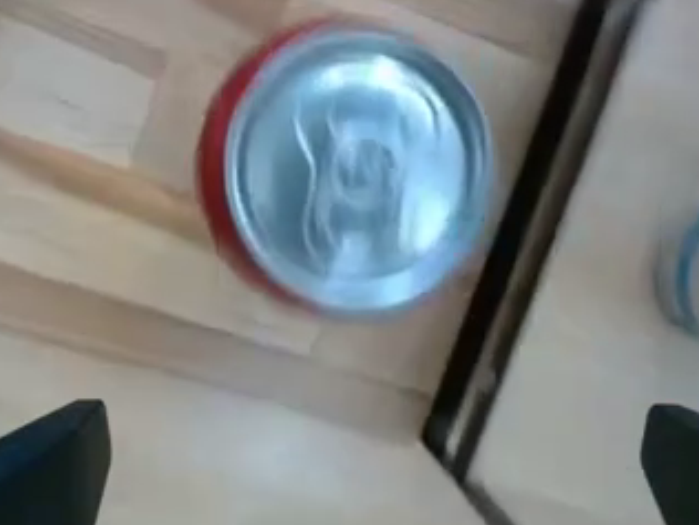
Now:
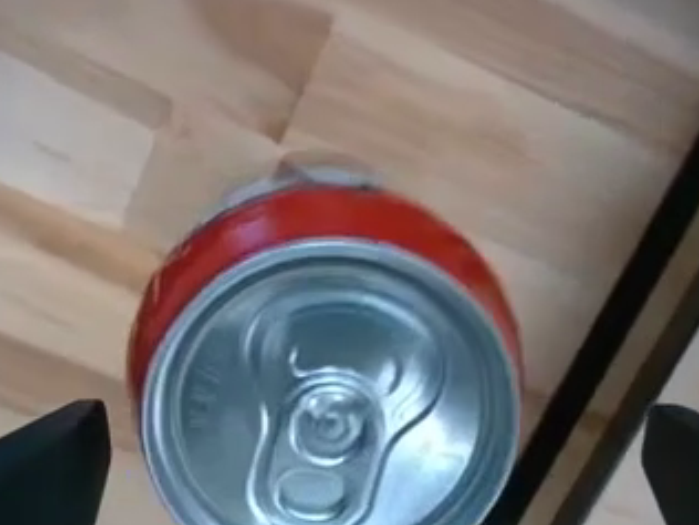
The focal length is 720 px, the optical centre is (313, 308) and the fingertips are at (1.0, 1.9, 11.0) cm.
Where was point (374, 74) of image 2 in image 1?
[328, 21]
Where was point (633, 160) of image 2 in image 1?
[524, 72]
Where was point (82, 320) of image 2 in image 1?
[99, 250]
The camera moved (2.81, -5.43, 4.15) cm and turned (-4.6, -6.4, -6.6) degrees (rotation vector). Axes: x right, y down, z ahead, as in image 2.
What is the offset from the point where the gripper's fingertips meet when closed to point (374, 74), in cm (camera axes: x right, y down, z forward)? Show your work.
In image 1: (328, 21)
Lens distortion: small
Corrected for the turn = (328, 21) rotated by (4.6, 6.4, 6.6) degrees = (449, -43)
Shift in y = -43 - 74 = -117 px
Pixels from centre = -43 - 308 = -351 px
Depth = (focal length · move down - pixels from centre · move ahead) / shift = (720 · (-5.43) - (-351) · 4.15) / (-117) = (-3909.6 - (-1456.65)) / (-117) = -2452.95 / (-117) = 21.0 cm
Right of the camera = (x - centre x) · depth / focal length = (374 - 313) · 21.0 / 720 = 1.8 cm
Down from the camera = (y - centre y) · depth / focal length = (74 - 308) · 21.0 / 720 = -6.8 cm
Offset = (right, down, depth) - fingertips = (1.8, -6.8, 21.0) - (1.0, 1.9, 11.0) = (0.8, -8.7, 10.0) cm
Between the fingers? no
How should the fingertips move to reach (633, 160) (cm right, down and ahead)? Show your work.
In image 1: (524, 72)
Lens distortion: small
Corrected for the turn = (524, 72) rotated by (4.6, 6.4, 6.6) degrees = (654, 27)
Shift in y = 27 - 160 = -133 px
Pixels from centre = 27 - 308 = -281 px
Depth = (focal length · move down - pixels from centre · move ahead) / shift = (720 · (-5.43) - (-281) · 4.15) / (-133) = (-3909.6 - (-1166.15)) / (-133) = -2743.45 / (-133) = 20.6 cm
Right of the camera = (x - centre x) · depth / focal length = (633 - 313) · 20.6 / 720 = 9.2 cm
Down from the camera = (y - centre y) · depth / focal length = (160 - 308) · 20.6 / 720 = -4.2 cm
Offset = (right, down, depth) - fingertips = (9.2, -4.2, 20.6) - (1.0, 1.9, 11.0) = (8.2, -6.1, 9.6) cm
Between the fingers? no
